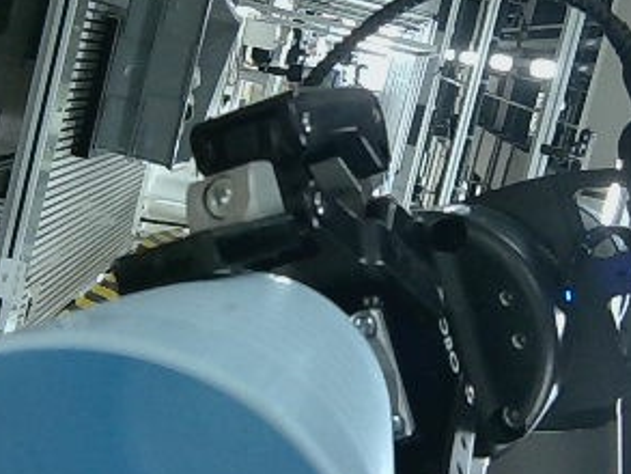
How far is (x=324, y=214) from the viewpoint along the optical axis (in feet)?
0.717

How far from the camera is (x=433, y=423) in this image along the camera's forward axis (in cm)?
24.0

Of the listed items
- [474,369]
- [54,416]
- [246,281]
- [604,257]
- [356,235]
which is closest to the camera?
[54,416]

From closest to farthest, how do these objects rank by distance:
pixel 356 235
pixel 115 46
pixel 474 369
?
pixel 356 235 → pixel 474 369 → pixel 115 46

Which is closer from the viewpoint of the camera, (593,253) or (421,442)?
(421,442)

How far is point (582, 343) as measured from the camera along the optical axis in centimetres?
30.2

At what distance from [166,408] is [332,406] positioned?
46 mm

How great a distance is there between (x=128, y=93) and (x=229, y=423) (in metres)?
2.037

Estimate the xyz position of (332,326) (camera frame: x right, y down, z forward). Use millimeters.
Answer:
(3, 15, 172)

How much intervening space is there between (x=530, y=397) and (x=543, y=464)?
0.129m

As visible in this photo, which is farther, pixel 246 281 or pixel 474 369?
pixel 474 369

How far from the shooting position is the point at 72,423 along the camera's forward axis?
164 millimetres

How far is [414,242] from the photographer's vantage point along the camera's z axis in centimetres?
26.8

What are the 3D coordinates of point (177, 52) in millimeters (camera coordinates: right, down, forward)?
(-296, -396, 2137)

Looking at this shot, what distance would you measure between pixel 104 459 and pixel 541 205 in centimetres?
19.8

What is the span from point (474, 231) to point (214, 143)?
8.4cm

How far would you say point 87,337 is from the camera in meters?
0.129

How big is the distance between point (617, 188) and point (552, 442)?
0.385 feet

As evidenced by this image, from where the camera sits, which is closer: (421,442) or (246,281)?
(246,281)

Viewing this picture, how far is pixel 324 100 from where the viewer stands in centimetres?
23.7

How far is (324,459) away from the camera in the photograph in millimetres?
121

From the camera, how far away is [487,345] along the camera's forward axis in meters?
0.274

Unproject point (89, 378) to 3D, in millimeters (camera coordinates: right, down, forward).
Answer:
(-36, 22, 162)
